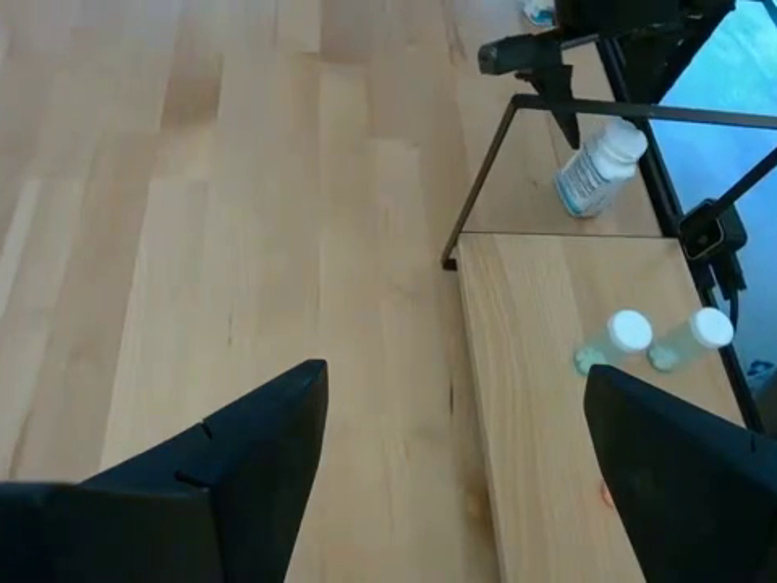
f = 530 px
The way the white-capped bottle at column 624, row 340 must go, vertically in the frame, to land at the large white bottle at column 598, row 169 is up.
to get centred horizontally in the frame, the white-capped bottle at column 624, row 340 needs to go left.
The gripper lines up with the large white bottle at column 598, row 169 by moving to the right.
